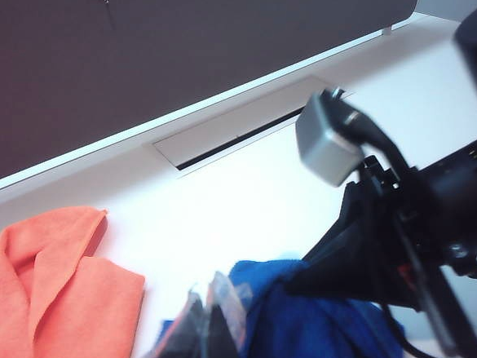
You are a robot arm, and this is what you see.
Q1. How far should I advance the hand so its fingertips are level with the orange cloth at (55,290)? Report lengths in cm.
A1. 20 cm

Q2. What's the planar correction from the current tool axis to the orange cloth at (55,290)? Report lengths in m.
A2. left: 0.18 m, down: 0.21 m

